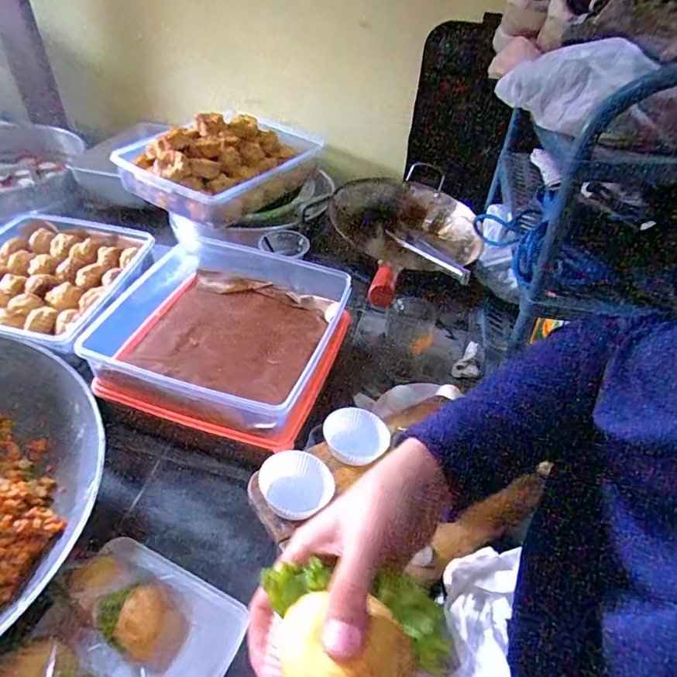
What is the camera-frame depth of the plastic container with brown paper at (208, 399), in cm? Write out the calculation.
Opposite edges: (112, 304), (311, 377)
Real span across the line of sight: about 31.0 cm
Apparent span = sqrt((311 - 112)^2 + (377 - 304)^2) = 212 px
Focal length: about 490 px
Depth = focal length * real span / apparent span = 490 * 31.0 / 212 = 71.7 cm
